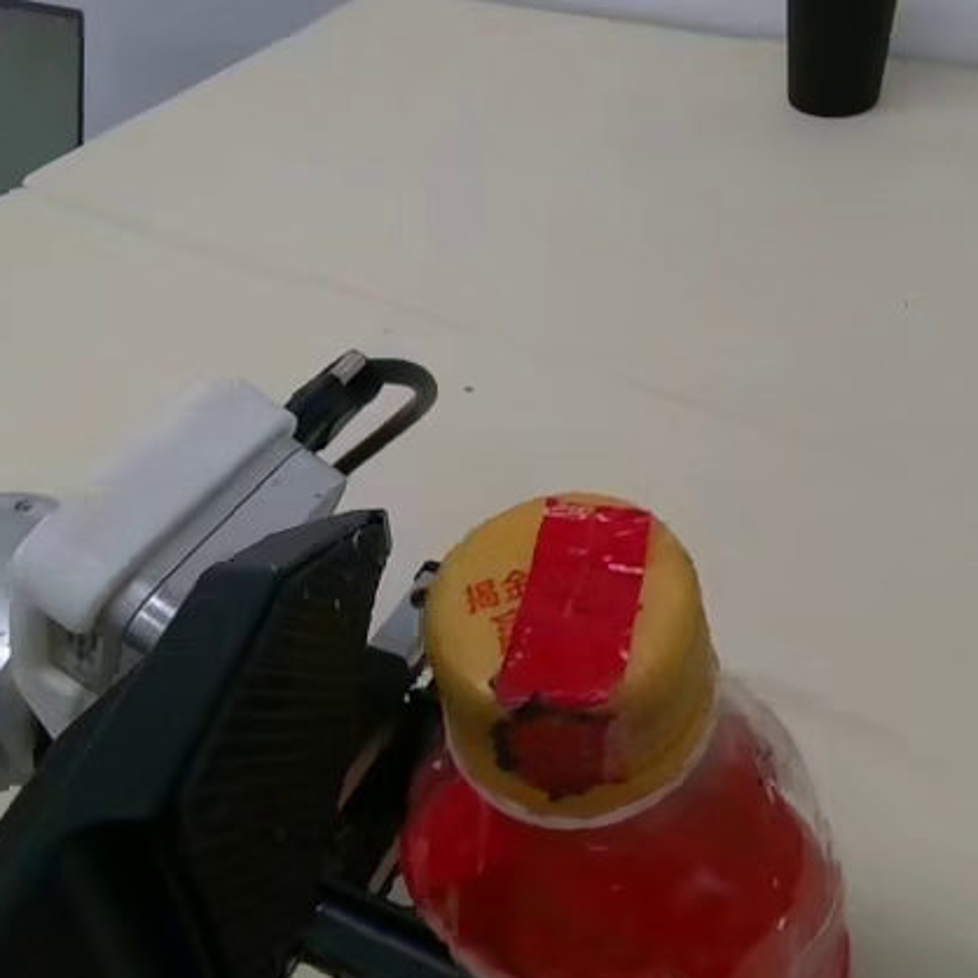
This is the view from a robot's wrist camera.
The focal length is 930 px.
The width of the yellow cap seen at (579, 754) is 1 inch.
